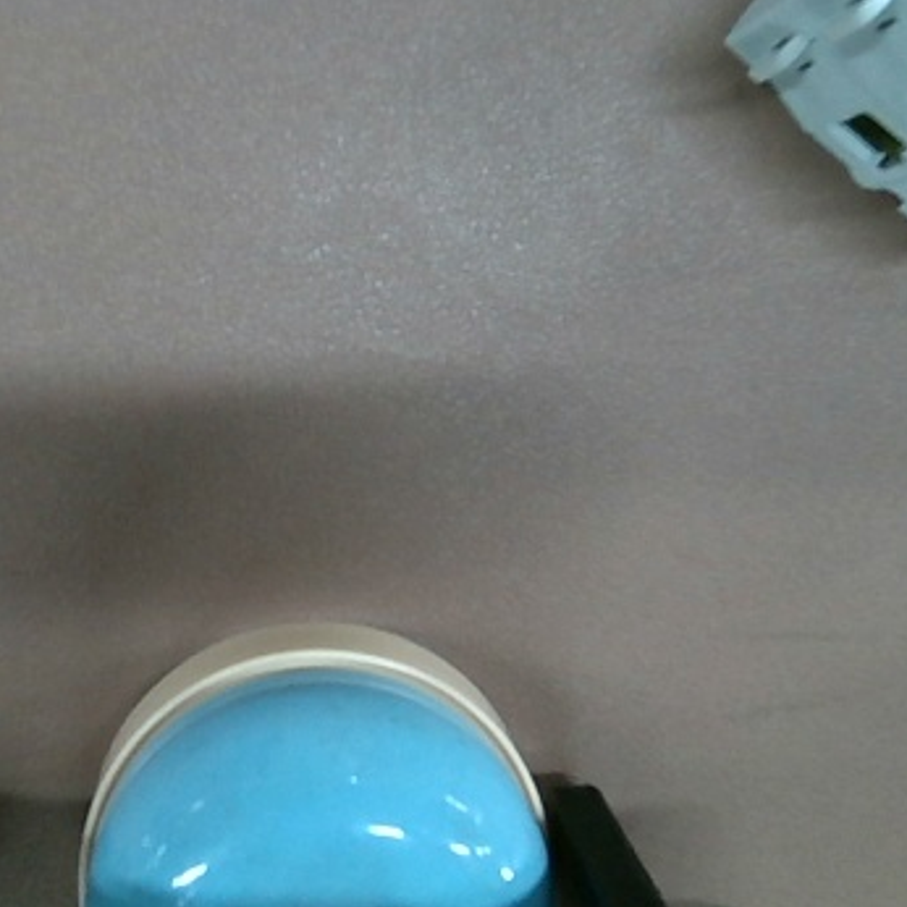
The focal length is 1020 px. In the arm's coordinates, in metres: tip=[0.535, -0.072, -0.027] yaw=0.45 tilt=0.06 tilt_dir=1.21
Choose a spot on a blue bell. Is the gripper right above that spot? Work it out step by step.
Blue bell: pixel (315, 858)
Going straight down, the gripper lands at: (248, 808)
Offset right in the image ≈ 0.008 m
Offset up in the image ≈ 0.017 m, after correcting for the viewing angle (in raw pixels, the point is below the landing spot)
Image right, in the arm's axes = (cos(yaw), sin(yaw)) = (cos(0.45), sin(0.45)) = (0.900, 0.435)
Image up, in the arm's axes = (-sin(yaw), cos(yaw)) = (-0.435, 0.900)
Move = offset right × image right + offset up × image up = 0.008 × (0.900, 0.435) + 0.017 × (-0.435, 0.900) = (0.000, 0.019) m
New position = tip + move = (0.535, -0.072) + (0.000, 0.019) = (0.535, -0.053) m
Length of the move = √(0.000² + 0.019²) = 0.019 m
Lined up (within 0.02 m)? 0.019 < 0.02, so yes
